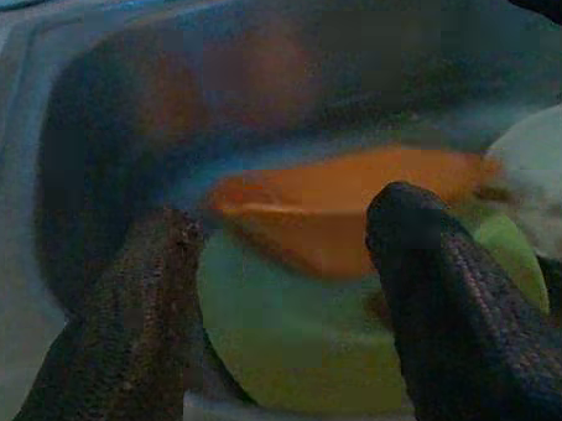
Query: From where this photo was taken, how far away is pixel (20, 13)?
Result: 15.5 inches
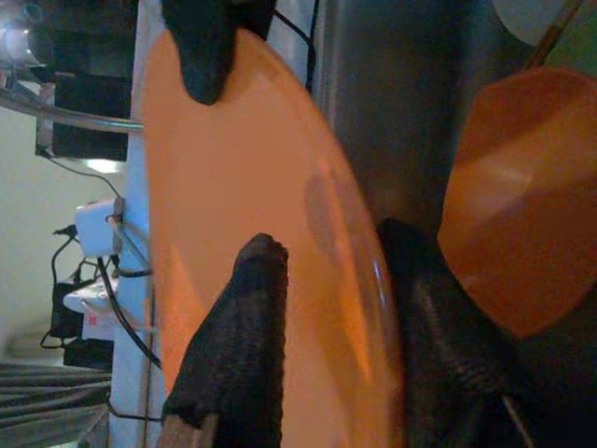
Query: From where this photo was taken, how far away is pixel (153, 427)?
Result: 18.2 inches
